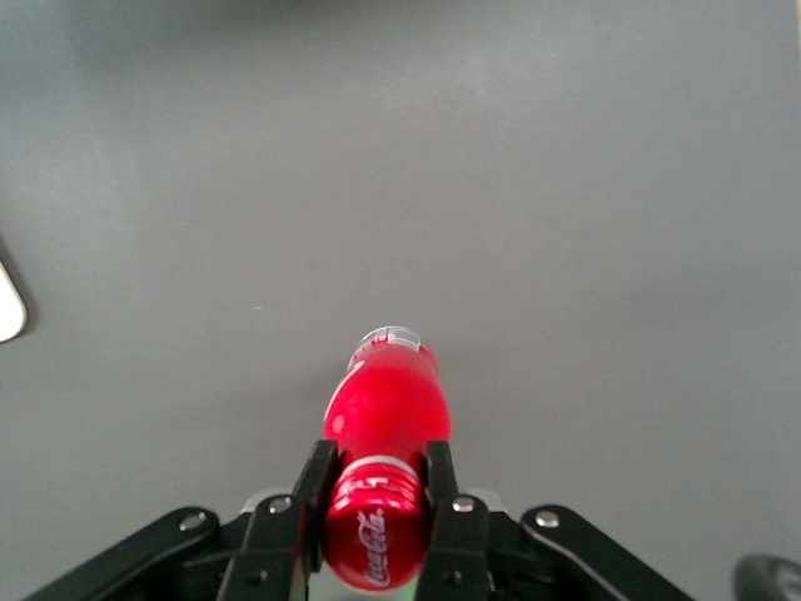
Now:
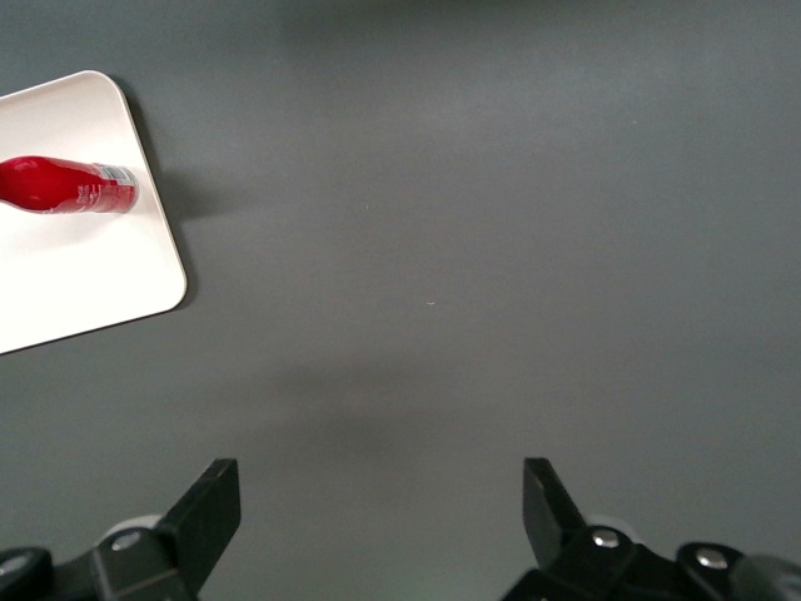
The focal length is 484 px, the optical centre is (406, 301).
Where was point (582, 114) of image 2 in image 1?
[366, 119]
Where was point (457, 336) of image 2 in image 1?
[283, 333]
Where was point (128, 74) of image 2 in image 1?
out of view
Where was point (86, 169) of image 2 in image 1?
out of view
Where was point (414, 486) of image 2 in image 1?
[267, 476]
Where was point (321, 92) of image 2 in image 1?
[123, 117]
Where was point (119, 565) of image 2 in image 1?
on the gripper
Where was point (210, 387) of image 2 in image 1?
[63, 402]
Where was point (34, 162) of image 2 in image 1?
out of view
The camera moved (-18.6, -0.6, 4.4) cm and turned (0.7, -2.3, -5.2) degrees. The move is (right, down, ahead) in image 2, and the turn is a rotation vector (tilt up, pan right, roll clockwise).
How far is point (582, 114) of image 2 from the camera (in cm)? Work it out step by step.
In image 1: (366, 119)
Lens distortion: small
Without the rotation = (366, 119) rotated by (-0.7, 2.3, 5.2) degrees = (402, 124)
Disparity in x = 402 − 582 = -180 px
Pixels from centre = 402 − 406 = -4 px
Depth = (focal length × move right − pixels from centre × move ahead) ÷ disparity = (484 × (-18.6) − (-4) × 4.4) ÷ (-180) = (-9002.4 − (-17.6)) ÷ (-180) = -8984.8 ÷ (-180) = 49.9 cm
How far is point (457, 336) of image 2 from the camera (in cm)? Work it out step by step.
In image 1: (283, 333)
Lens distortion: small
Without the rotation = (283, 333) rotated by (-0.7, 2.3, 5.2) degrees = (301, 328)
Disparity in x = 301 − 457 = -156 px
Pixels from centre = 301 − 406 = -105 px
Depth = (focal length × move right − pixels from centre × move ahead) ÷ disparity = (484 × (-18.6) − (-105) × 4.4) ÷ (-156) = (-9002.4 − (-462)) ÷ (-156) = -8540.4 ÷ (-156) = 54.7 cm
